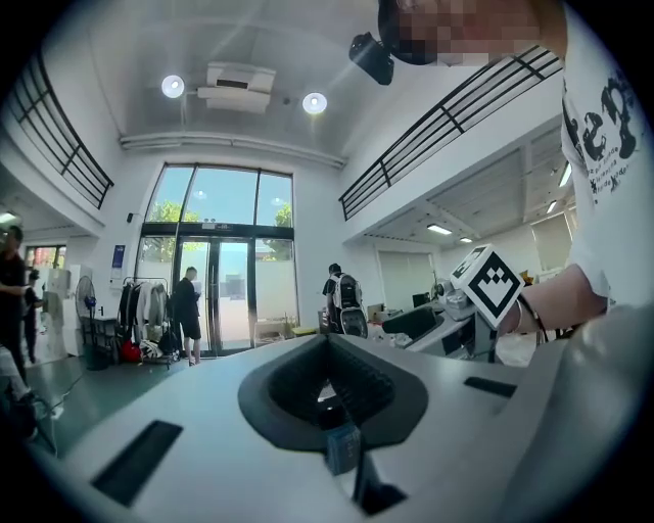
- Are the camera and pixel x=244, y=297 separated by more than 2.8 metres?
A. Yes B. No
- A. Yes
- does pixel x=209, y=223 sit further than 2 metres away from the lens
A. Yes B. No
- A. Yes
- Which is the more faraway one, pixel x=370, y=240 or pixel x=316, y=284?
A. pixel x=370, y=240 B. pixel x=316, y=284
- A. pixel x=370, y=240
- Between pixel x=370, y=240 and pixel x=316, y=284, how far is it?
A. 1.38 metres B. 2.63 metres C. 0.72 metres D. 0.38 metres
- B. 2.63 metres
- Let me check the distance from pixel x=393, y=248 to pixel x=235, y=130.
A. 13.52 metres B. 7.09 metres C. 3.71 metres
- B. 7.09 metres
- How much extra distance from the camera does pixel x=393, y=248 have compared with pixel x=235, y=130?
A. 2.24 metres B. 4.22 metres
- A. 2.24 metres
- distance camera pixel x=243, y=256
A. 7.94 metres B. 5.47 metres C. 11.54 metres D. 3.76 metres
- D. 3.76 metres
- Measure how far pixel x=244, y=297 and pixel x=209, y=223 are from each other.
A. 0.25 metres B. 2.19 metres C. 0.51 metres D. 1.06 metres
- B. 2.19 metres
